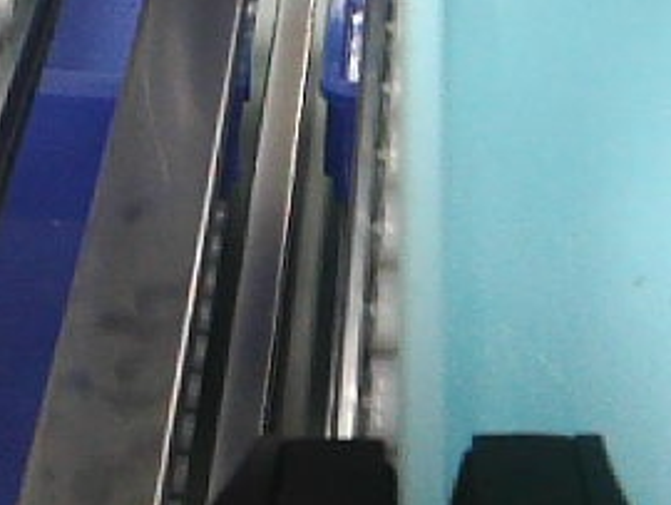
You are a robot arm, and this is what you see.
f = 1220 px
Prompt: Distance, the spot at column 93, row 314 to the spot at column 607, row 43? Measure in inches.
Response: 8.0

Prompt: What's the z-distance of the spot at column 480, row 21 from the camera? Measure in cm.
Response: 23.3

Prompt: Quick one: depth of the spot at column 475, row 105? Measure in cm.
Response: 22.6

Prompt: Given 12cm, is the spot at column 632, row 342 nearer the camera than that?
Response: No.

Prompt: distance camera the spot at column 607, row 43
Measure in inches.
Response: 8.9

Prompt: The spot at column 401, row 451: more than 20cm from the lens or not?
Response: No.

